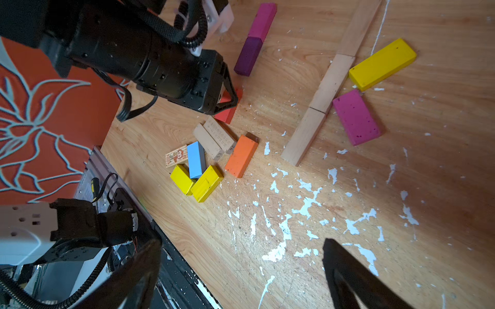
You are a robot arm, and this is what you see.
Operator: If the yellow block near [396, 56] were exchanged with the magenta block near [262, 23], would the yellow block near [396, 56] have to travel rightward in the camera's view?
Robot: no
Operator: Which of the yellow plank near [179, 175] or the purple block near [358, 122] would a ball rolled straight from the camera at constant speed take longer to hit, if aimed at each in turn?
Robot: the yellow plank
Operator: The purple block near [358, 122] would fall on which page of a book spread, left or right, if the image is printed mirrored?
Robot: left
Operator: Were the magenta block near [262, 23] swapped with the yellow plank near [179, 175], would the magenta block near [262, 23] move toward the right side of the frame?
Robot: no
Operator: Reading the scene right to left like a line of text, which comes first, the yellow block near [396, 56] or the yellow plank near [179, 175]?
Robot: the yellow block
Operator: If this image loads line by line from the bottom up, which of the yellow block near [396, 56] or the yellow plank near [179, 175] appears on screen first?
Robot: the yellow plank
